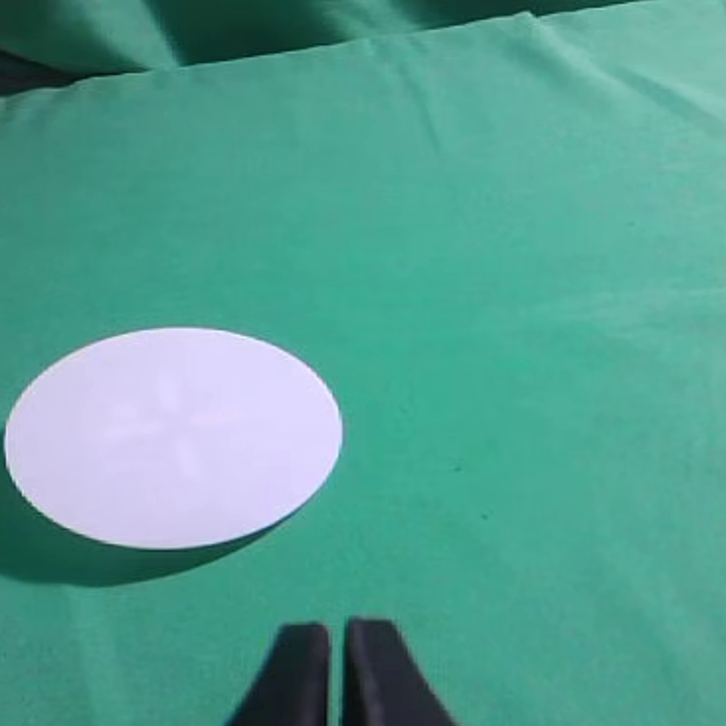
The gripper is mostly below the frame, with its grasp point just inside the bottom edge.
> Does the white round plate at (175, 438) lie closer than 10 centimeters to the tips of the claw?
No.
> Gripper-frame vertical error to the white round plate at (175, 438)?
4.9 centimeters down.
